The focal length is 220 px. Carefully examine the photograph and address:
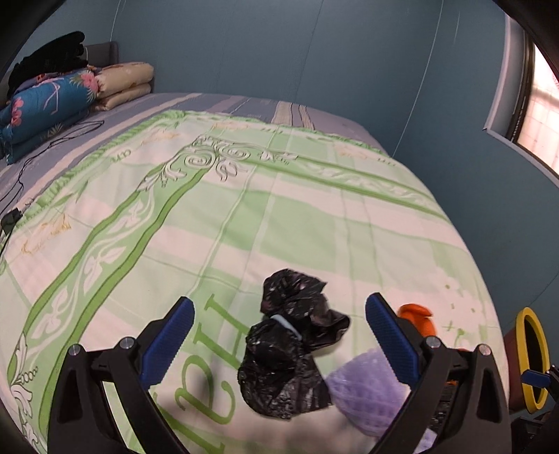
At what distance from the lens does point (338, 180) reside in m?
0.421

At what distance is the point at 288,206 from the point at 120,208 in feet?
0.859

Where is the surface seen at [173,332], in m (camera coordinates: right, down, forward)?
(-0.049, 0.044, 0.084)

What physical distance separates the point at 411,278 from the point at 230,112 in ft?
3.218

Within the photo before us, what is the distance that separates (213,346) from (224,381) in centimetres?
3.2

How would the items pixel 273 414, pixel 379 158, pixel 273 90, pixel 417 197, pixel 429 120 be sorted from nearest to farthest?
1. pixel 273 414
2. pixel 417 197
3. pixel 379 158
4. pixel 429 120
5. pixel 273 90

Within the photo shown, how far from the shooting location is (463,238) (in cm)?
69.6

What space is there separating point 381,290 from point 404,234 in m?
0.144

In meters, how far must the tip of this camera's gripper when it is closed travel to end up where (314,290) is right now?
0.052

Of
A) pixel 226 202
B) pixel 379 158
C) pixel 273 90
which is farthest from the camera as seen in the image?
pixel 273 90

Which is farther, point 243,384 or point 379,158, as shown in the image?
point 379,158

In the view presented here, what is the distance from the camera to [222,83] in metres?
1.270

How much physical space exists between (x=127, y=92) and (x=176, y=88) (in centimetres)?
45.7

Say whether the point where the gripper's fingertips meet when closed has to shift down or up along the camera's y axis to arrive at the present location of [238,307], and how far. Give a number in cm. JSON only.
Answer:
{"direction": "down", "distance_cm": 3.3}

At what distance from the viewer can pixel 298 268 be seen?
0.808ft

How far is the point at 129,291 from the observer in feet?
0.578

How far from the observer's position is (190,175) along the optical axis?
0.343 meters

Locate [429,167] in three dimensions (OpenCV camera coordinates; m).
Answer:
(0.900, -0.418, 1.012)

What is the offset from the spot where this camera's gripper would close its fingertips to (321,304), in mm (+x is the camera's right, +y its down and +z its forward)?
(35, 20, 36)

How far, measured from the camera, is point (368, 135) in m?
1.084

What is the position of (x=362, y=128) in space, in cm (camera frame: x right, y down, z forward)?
(53.5, -70.3, 118.9)

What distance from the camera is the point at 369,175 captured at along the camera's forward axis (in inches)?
18.12

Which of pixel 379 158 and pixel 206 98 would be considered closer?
pixel 379 158

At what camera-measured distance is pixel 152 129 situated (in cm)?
47.2

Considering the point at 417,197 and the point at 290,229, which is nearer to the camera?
the point at 290,229

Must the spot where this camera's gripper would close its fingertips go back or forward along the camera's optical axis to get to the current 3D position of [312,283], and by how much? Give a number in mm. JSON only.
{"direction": "forward", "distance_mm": 47}

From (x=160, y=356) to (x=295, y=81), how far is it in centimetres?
164.0
